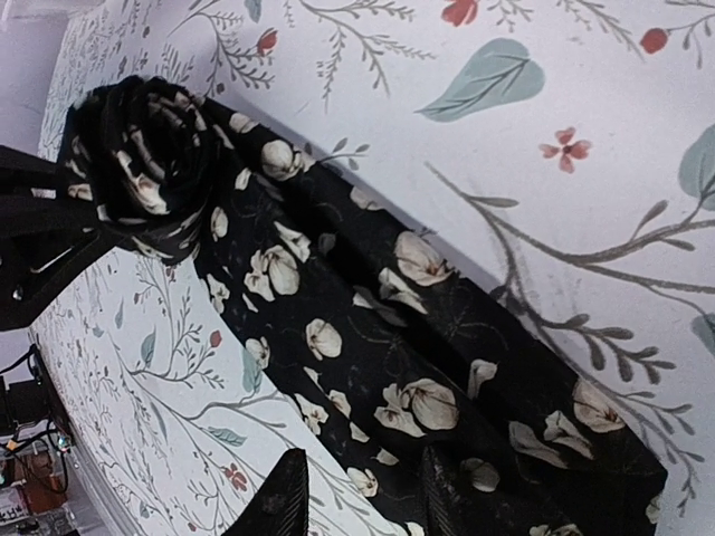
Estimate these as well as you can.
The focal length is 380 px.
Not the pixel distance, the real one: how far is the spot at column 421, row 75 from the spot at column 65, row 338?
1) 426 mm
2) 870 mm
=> 1) 426 mm
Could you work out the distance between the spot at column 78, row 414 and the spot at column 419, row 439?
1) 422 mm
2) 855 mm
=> 1) 422 mm
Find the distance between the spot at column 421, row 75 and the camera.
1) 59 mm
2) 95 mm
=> 2) 95 mm
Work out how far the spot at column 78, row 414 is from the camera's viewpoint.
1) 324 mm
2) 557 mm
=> 1) 324 mm
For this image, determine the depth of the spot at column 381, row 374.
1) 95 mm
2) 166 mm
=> 1) 95 mm
